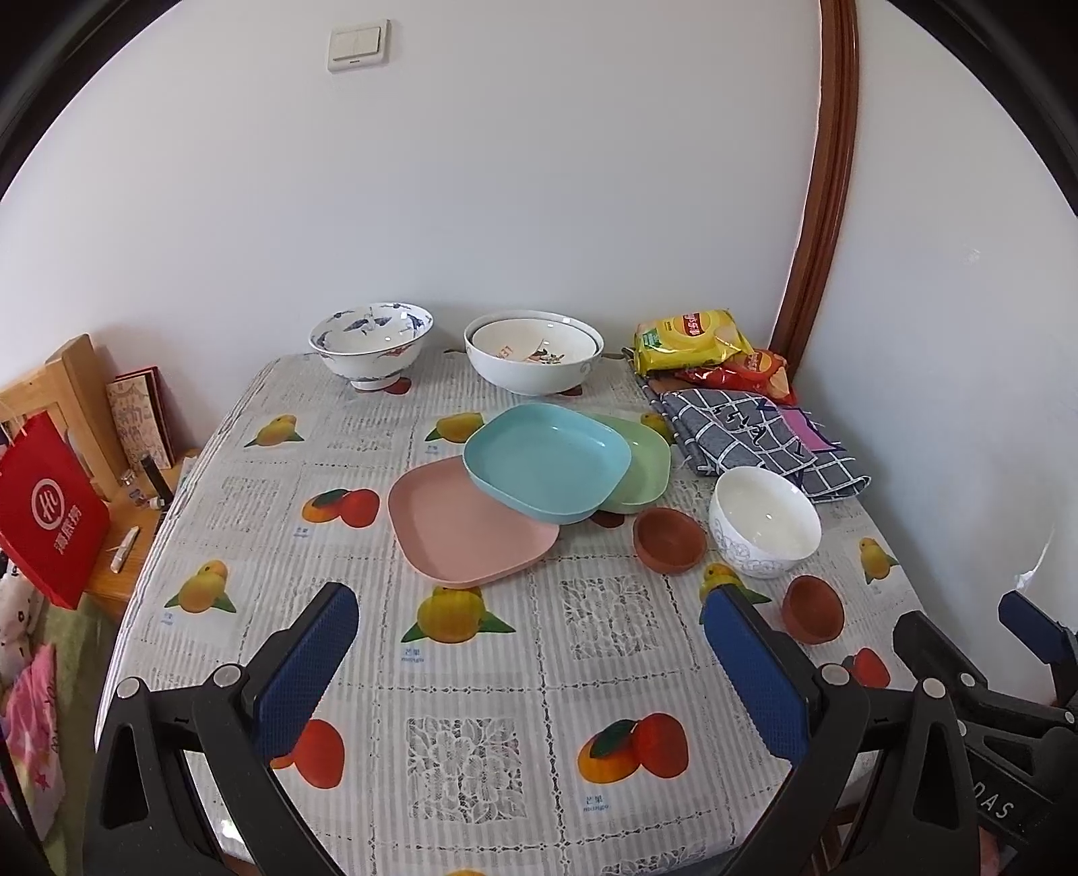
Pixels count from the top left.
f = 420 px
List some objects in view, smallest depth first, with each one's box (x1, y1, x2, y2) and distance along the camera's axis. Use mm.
small brown bowl: [781, 575, 845, 645], 307 mm
pink plate: [387, 456, 559, 588], 373 mm
small brown bowl: [633, 507, 707, 574], 378 mm
large white bowl: [709, 467, 821, 578], 386 mm
blue plate: [464, 404, 631, 524], 410 mm
dark checkered cloth: [637, 376, 870, 503], 447 mm
green plate: [588, 414, 671, 514], 450 mm
large white bowl: [465, 310, 604, 396], 509 mm
yellow chip bag: [634, 310, 753, 376], 562 mm
red snack bag: [674, 350, 797, 405], 568 mm
blue floral white bowl: [309, 303, 434, 391], 594 mm

